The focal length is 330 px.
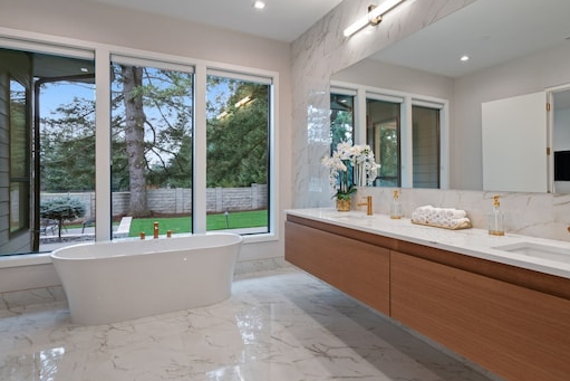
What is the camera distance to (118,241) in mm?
3346

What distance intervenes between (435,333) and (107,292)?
94.1 inches

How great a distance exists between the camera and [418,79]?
2276mm

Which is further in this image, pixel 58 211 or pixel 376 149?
pixel 58 211

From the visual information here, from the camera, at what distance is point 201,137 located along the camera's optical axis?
3716 millimetres

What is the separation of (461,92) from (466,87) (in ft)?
0.14

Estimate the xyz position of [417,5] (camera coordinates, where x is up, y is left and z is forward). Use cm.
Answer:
(131, -94, 222)

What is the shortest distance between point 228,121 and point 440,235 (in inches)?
114

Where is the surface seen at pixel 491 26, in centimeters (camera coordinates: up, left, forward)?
(94, -119, 178)

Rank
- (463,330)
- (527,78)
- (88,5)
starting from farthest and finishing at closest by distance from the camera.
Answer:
(88,5) > (527,78) > (463,330)

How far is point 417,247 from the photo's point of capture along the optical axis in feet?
5.24

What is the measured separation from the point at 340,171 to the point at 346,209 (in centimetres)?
36

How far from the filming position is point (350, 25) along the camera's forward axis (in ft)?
9.62

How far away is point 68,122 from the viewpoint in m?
3.36

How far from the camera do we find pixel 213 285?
307 cm

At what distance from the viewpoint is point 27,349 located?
2.39 meters

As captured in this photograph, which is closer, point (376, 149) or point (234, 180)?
point (376, 149)

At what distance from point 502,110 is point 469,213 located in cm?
65

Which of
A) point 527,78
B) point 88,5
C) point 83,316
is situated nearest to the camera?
point 527,78

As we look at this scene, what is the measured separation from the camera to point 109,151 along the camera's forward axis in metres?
3.40

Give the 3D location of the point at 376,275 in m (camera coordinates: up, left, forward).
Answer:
(-0.48, -0.53, 1.87)

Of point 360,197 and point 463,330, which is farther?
point 360,197

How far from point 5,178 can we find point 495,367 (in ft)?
13.1
